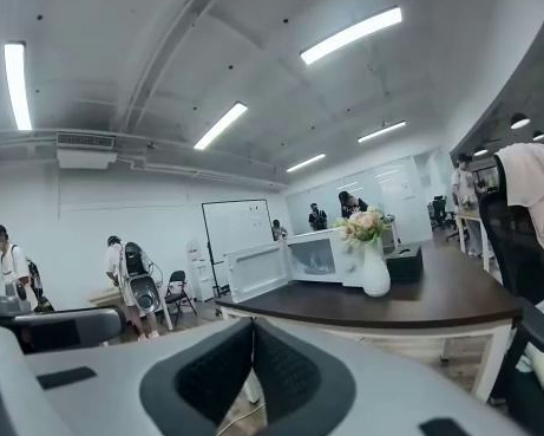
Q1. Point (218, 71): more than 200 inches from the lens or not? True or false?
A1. False.

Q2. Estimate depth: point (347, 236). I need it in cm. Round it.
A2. Roughly 62 centimeters.

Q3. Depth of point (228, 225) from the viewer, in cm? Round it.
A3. Roughly 270 centimeters.

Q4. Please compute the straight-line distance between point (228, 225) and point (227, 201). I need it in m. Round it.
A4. Roughly 0.38 meters.

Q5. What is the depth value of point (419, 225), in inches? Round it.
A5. Roughly 166 inches.

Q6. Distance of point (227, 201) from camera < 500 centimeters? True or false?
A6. True.

